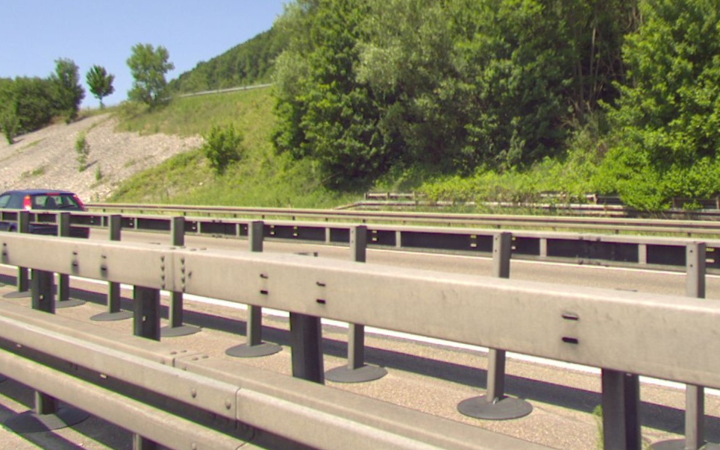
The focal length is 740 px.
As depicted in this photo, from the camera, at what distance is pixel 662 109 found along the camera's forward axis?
73.0ft

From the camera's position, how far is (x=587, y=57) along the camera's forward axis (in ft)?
107

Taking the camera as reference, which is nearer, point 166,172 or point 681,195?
point 681,195

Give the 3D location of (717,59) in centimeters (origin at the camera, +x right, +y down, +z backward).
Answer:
(1194, -537, -2365)

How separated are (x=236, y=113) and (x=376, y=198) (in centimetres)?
2857

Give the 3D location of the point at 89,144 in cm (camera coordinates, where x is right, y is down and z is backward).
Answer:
(-2410, -708, -6877)

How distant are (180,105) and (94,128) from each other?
13173 millimetres

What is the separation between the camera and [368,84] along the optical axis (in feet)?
107

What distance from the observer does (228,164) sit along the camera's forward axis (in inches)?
1761

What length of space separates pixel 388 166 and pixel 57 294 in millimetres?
25517

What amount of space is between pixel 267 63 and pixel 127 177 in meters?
20.4

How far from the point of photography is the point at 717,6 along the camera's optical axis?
70.2ft

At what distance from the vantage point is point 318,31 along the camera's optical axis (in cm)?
3307

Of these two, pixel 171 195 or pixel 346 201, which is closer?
pixel 346 201

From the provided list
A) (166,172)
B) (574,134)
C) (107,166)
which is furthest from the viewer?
(107,166)

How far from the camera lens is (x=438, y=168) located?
3047 cm

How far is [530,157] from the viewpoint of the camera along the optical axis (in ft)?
90.7

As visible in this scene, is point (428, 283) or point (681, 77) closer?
point (428, 283)

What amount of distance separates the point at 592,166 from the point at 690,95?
15.1 ft

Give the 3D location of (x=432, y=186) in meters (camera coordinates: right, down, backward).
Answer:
(2.88, -1.50, -29.29)

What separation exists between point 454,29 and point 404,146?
5585 mm

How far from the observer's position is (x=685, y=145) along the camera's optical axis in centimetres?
2108

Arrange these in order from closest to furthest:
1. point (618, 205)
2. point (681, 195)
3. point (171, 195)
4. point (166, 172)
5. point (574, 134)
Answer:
point (681, 195) < point (618, 205) < point (574, 134) < point (171, 195) < point (166, 172)
